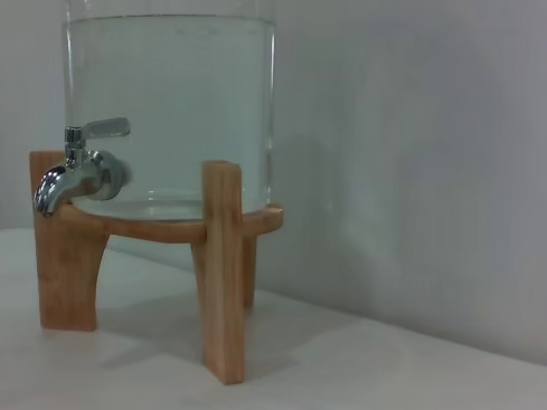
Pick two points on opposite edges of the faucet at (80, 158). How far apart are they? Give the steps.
Physical size ≈ 4.6 cm
Edges: (74, 126), (88, 196)
Size in the image = √((88 - 74)² + (196 - 126)²) = 71 px
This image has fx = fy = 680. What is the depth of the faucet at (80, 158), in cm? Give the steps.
Distance from the camera = focal length · physical size / size in the image = 680 · 4.6 / 71 = 44.1 cm
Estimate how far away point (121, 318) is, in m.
0.576
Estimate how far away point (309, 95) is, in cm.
58.6
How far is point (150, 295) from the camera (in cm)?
65.0
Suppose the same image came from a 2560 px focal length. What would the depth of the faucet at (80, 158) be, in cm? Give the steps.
Distance from the camera = focal length · physical size / size in the image = 2560 · 4.6 / 71 = 165.9 cm
